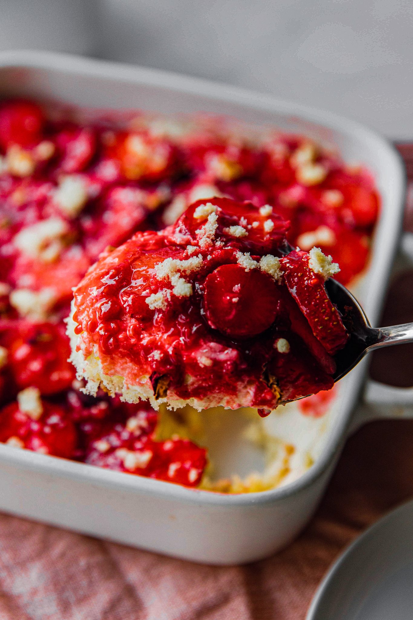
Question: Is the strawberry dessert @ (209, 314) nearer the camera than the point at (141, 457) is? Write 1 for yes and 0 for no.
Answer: 1

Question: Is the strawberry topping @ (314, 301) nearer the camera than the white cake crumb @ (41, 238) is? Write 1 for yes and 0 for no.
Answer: 1

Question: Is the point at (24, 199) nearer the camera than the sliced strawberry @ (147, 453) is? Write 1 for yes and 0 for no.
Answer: 0

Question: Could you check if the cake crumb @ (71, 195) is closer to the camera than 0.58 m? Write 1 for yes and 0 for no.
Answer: 1

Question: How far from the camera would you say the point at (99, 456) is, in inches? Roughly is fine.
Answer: 13 in

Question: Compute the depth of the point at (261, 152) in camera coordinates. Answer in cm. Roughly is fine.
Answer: 38 cm

